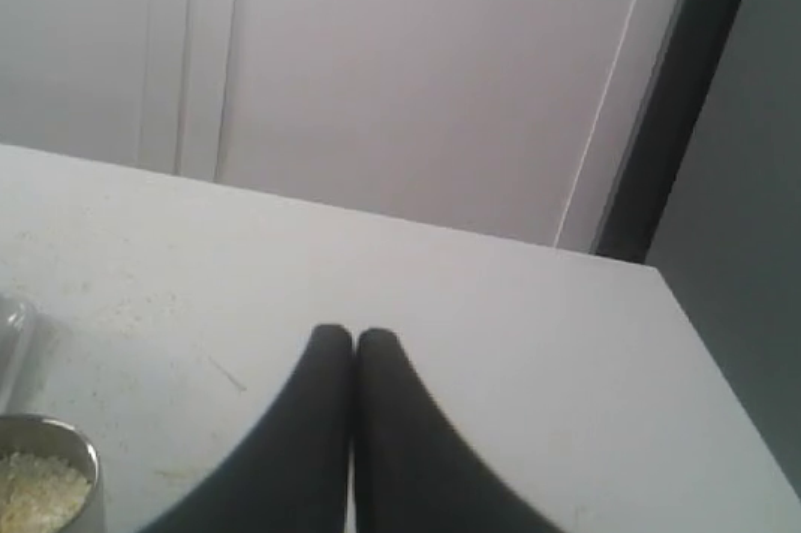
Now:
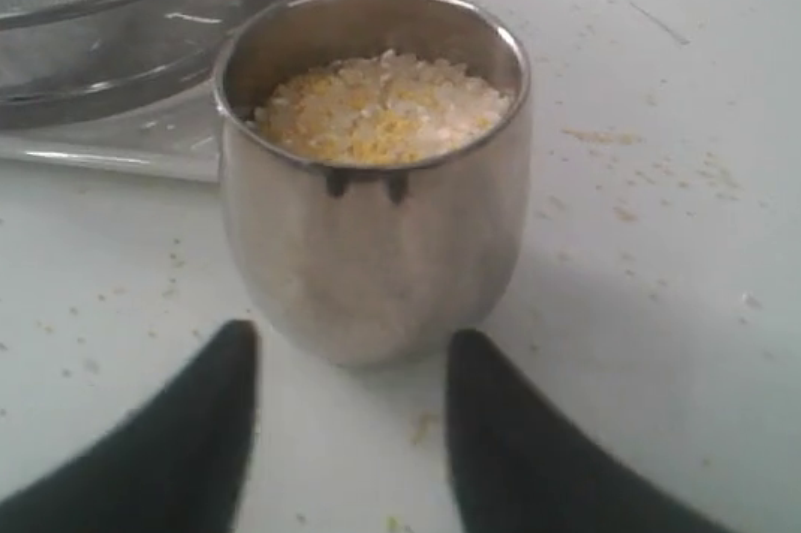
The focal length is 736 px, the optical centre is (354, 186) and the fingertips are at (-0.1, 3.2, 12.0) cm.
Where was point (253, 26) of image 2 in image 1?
out of view
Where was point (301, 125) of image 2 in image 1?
out of view
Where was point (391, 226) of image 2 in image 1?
out of view
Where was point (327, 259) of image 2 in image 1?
out of view
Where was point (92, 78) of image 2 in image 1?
out of view
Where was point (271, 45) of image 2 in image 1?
out of view
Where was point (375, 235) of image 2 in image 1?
out of view
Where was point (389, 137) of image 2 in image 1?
[10, 525]
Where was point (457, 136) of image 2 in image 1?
[54, 519]
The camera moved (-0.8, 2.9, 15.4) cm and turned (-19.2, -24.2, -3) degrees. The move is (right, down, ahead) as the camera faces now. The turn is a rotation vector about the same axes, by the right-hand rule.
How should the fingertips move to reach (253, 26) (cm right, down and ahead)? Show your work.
In image 1: out of view, so can't triangulate
Depth ≈ 17.4 cm
Right of the camera = (x − centre x) × depth / focal length = (253 − 354) × 17.4 / 736 = -2.4 cm
Down from the camera = (y − centre y) × depth / focal length = (26 − 186) × 17.4 / 736 = -3.8 cm
From the fingertips = (right, down, depth) − fingertips = (-2.4, -3.8, 17.4) − (-0.1, 3.2, 12.0) = (-2.3, -7.0, 5.4) cm
Between the fingers? no
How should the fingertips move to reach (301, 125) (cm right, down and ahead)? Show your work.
In image 1: out of view, so can't triangulate
Depth ≈ 17.4 cm
Right of the camera = (x − centre x) × depth / focal length = (301 − 354) × 17.4 / 736 = -1.3 cm
Down from the camera = (y − centre y) × depth / focal length = (125 − 186) × 17.4 / 736 = -1.4 cm
From the fingertips = (right, down, depth) − fingertips = (-1.3, -1.4, 17.4) − (-0.1, 3.2, 12.0) = (-1.2, -4.6, 5.4) cm
Between the fingers? no
